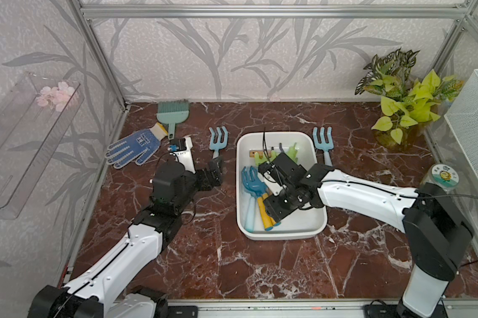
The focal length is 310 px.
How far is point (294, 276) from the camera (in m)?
0.824
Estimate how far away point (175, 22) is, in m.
1.007
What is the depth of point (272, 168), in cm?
71.6
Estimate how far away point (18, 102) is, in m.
0.744
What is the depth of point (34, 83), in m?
0.783
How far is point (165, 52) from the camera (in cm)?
109.9
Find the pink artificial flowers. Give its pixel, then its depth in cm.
(56, 97), 78.3 cm
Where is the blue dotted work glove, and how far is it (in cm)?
(144, 143), 109.9 cm
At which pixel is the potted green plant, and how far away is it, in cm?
(407, 103), 91.1 cm
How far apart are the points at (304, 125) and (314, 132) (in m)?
0.058
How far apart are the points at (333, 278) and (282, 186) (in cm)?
31.2
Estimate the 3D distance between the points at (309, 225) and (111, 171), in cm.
66.2
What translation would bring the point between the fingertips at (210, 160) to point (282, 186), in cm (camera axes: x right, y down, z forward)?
18.6, 4.6, -13.0
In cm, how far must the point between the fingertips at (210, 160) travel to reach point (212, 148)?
23.5
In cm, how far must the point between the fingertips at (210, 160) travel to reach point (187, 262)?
28.2
